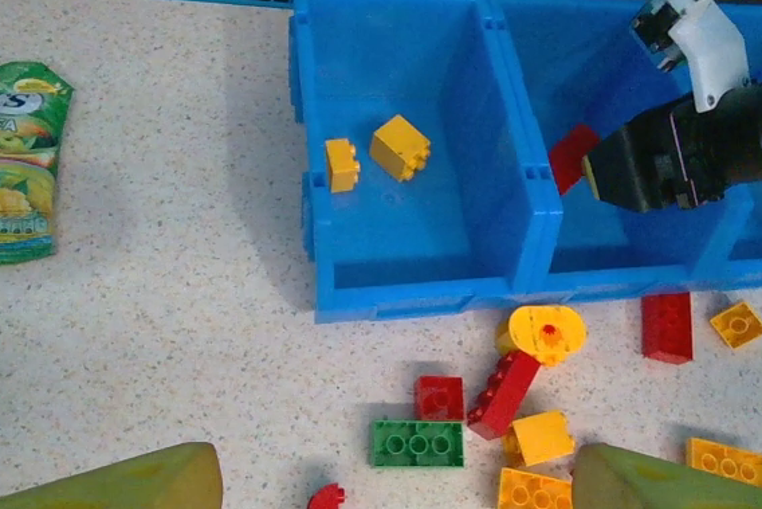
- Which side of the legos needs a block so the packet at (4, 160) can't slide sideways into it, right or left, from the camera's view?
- Left.
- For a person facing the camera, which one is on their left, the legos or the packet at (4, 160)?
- The legos.
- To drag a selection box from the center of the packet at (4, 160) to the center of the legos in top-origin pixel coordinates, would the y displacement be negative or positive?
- Positive.
